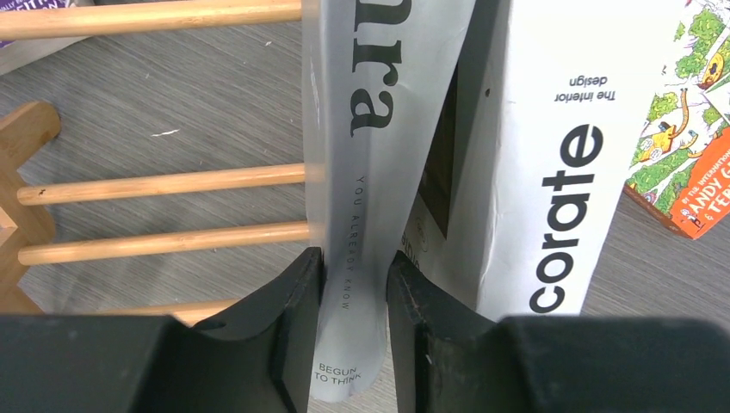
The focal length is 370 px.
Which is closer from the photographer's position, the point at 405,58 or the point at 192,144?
the point at 405,58

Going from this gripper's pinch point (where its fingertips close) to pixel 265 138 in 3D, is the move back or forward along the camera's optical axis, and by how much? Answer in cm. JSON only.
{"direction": "forward", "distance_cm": 18.4}

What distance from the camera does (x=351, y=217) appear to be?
11.2 cm

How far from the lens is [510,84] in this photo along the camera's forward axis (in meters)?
0.09

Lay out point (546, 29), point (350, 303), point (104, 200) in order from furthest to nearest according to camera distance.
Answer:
point (104, 200) > point (350, 303) > point (546, 29)

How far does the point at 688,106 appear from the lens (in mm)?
299

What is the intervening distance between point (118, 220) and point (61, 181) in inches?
2.43

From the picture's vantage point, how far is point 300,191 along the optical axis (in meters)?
0.33

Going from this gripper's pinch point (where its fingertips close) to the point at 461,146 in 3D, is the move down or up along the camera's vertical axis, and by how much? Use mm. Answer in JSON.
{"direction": "up", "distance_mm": 39}

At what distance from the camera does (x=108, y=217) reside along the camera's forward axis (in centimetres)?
32.3

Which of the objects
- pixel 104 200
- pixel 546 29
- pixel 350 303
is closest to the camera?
pixel 546 29

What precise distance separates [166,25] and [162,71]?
0.14 m

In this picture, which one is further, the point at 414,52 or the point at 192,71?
the point at 192,71

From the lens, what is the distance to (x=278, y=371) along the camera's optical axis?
0.219 feet

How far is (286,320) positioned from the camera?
0.260 feet

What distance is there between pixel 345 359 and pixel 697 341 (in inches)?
5.57

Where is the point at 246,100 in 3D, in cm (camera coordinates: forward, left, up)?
(33.5, 10.3, 10.0)

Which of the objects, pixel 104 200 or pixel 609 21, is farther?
pixel 104 200

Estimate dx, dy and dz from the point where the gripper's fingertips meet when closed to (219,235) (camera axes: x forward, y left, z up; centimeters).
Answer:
(13.4, 10.4, 0.0)

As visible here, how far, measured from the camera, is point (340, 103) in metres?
0.09

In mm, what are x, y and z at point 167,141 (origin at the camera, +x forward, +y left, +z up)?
(330, 172, 62)

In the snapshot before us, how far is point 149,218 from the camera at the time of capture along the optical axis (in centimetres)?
32.4

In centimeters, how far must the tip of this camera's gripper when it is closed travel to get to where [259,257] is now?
19.7

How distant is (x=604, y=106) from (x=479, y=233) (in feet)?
0.15

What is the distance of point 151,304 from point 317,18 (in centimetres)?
31.6

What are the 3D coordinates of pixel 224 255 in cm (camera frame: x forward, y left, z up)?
(32.4, 11.9, -3.8)

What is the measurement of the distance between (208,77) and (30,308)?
0.23 meters
